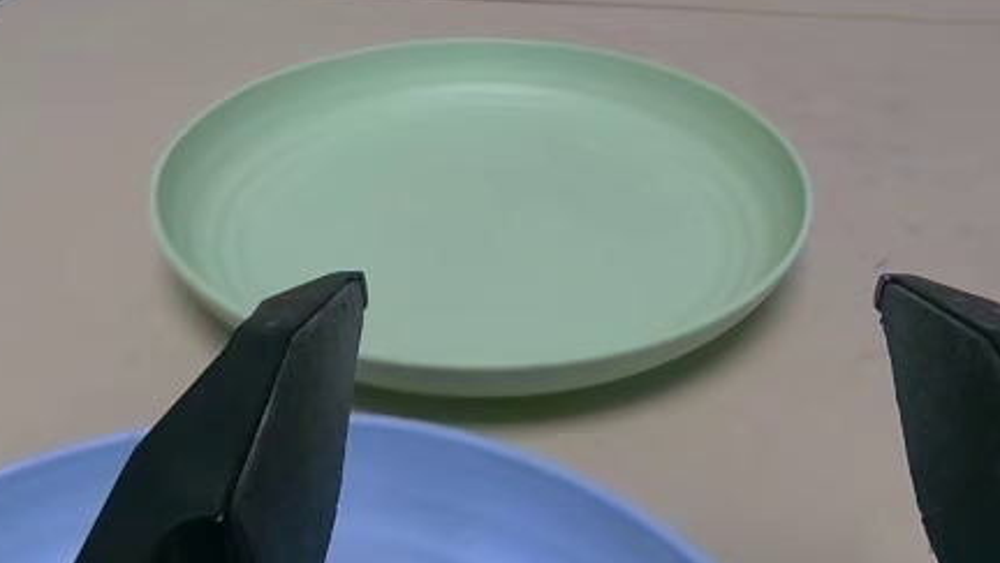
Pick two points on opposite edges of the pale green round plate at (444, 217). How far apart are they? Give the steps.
True span ≈ 18.1 cm
Opposite edges: (153, 217), (809, 217)
Apparent span = 809 − 153 = 656 px
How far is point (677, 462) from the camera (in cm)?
21.1
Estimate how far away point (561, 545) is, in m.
0.167
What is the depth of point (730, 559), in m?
0.188
